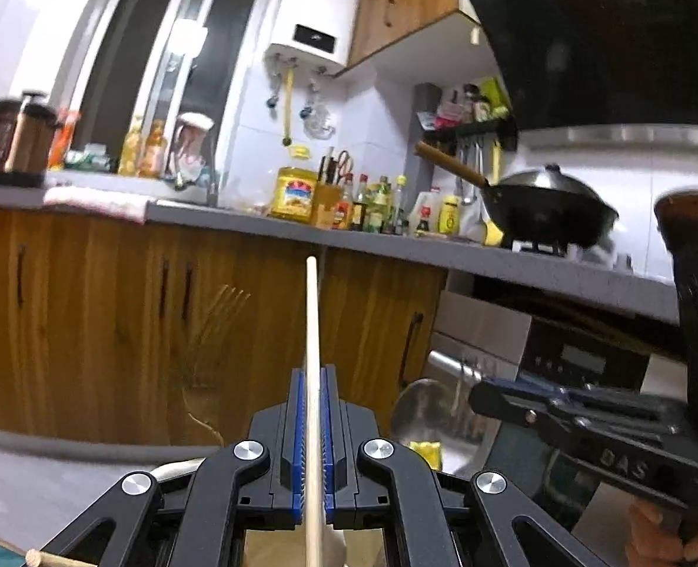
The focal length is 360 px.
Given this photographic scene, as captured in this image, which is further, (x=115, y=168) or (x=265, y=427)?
(x=115, y=168)

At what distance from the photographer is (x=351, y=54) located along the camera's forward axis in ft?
4.495

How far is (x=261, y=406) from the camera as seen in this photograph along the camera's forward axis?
1.034 metres

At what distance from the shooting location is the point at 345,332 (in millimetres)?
903

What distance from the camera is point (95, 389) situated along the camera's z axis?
76.9 cm

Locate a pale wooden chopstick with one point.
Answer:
(312, 314)

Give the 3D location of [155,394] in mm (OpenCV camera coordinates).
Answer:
(-528, 308, 862)

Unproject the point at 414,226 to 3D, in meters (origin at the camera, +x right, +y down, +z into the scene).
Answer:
(0.244, -0.211, 1.317)

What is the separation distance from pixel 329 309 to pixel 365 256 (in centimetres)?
20.3

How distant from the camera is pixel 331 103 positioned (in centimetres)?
151.8

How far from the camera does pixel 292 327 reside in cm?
103.8

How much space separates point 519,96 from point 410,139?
0.602m

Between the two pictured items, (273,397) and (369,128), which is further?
(369,128)

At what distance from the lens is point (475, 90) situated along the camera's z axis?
1133 mm

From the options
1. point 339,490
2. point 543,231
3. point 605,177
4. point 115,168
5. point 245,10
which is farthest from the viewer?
point 245,10

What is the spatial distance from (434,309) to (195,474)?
610mm

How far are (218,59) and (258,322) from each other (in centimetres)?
129.9

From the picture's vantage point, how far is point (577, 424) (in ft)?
0.373
